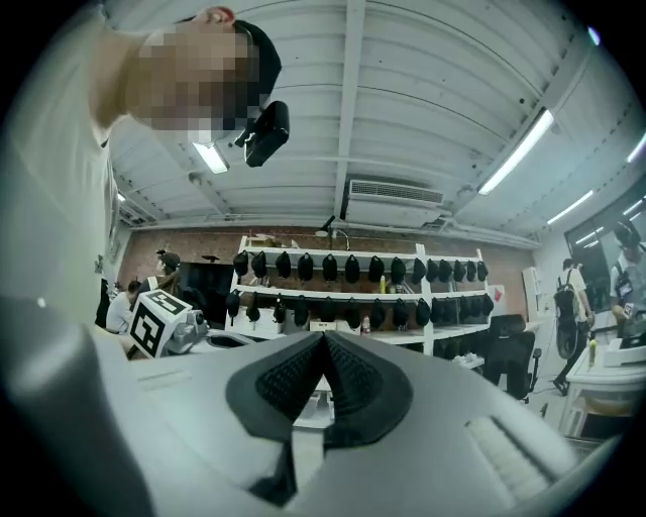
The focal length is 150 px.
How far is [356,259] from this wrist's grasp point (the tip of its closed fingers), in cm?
145.4

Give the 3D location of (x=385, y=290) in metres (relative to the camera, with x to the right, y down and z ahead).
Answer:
(0.667, 0.367, 1.593)

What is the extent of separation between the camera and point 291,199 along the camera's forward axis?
224.4 centimetres

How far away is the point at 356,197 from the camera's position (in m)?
1.776

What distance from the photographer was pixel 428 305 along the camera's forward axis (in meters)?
1.269

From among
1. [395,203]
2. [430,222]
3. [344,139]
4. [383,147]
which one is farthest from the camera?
[430,222]

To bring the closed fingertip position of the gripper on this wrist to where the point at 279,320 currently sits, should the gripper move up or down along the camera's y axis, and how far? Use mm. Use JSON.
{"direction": "down", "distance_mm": 501}

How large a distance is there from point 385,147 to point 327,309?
1712mm

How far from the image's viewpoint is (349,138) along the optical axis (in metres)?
1.118

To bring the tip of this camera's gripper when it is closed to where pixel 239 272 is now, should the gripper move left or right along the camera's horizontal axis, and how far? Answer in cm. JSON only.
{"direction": "left", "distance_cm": 85.7}

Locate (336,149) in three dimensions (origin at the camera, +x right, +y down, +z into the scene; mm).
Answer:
(126, -1142, 1417)

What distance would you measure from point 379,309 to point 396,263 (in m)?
0.476

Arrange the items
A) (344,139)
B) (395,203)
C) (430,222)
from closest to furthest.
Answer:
(344,139) < (395,203) < (430,222)

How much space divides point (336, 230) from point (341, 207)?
60.6 cm

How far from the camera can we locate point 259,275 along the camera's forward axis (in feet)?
4.637

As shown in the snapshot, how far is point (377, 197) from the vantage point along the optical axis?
1754 mm

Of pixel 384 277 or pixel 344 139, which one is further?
pixel 384 277

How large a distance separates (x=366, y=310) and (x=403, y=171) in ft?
5.613

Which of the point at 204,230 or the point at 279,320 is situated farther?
the point at 204,230

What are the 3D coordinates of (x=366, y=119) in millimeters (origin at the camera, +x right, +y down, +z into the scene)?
(380, -1243, 1066)

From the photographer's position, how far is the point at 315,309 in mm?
1569

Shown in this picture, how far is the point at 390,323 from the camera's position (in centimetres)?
168.9

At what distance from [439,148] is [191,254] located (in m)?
3.933

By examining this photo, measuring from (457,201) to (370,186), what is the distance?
1533 millimetres

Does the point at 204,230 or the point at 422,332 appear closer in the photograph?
the point at 422,332

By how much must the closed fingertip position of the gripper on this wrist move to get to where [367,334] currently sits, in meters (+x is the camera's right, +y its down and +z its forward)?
(0.420, 0.689, 1.225)

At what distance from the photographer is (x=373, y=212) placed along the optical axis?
192.8 cm
